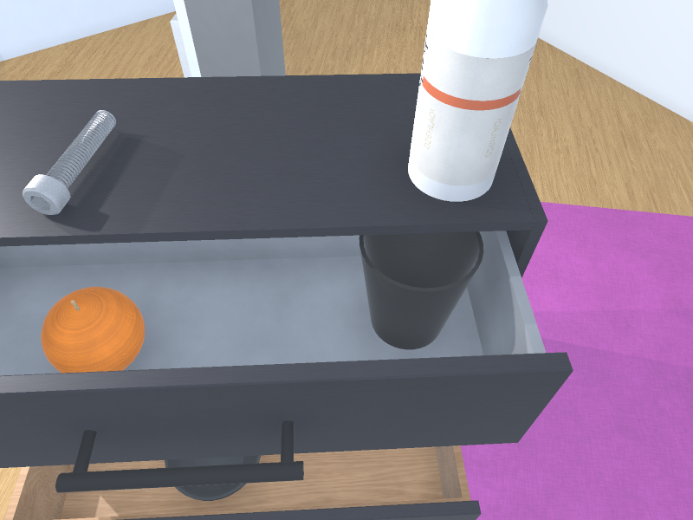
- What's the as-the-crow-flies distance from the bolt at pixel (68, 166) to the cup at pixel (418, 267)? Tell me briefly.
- Straight line: 27.7 cm.
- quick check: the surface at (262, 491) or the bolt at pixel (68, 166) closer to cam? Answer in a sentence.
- The bolt at pixel (68, 166) is nearer the lens.
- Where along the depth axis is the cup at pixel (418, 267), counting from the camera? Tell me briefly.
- Close to 44.6 cm.
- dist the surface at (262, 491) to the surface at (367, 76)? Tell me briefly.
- Close to 47.2 cm.
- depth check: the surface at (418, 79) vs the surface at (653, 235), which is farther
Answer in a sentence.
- My answer is the surface at (653, 235).
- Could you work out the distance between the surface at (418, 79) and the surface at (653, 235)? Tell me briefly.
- 63.9 cm or so.
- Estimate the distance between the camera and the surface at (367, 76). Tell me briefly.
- Estimated at 46.0 cm.
